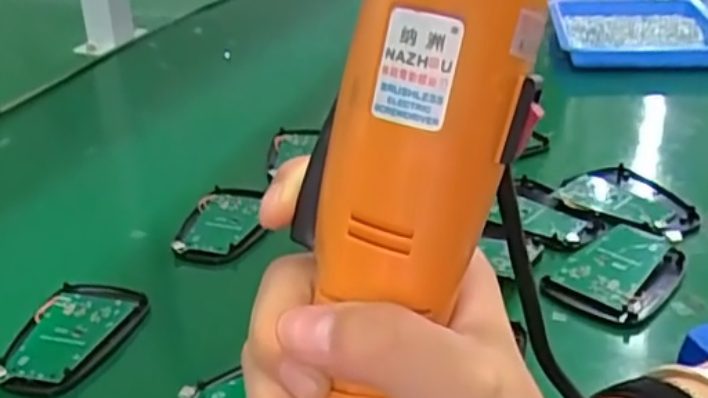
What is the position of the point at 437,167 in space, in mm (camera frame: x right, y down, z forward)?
(18, -7, 172)

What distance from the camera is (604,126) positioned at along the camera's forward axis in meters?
0.85

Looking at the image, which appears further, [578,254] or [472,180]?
[578,254]

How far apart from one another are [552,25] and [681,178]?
0.40 metres

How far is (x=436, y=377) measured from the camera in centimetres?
17.3

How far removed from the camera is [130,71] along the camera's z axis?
94.9cm

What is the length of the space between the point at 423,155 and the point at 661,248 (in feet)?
1.24

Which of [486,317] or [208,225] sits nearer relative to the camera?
[486,317]

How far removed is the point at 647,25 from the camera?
3.103ft

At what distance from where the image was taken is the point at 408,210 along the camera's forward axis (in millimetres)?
175

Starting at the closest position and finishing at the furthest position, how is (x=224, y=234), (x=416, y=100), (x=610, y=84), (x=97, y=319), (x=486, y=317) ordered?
(x=416, y=100) < (x=486, y=317) < (x=97, y=319) < (x=224, y=234) < (x=610, y=84)

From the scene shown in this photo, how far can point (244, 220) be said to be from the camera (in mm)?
567

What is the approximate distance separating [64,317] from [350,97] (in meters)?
0.35

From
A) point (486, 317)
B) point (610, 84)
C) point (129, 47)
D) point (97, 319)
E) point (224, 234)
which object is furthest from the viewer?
point (129, 47)

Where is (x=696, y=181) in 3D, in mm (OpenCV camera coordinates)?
(258, -13, 590)

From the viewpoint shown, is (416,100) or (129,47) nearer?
(416,100)

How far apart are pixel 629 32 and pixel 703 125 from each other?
0.27 meters

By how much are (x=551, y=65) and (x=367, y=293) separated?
0.72 metres

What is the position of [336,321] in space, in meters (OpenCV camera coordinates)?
(-0.004, 0.028, 0.177)

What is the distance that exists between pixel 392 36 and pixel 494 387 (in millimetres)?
83

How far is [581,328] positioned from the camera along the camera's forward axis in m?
0.45

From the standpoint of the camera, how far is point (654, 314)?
0.45 meters

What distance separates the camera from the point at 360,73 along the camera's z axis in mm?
176
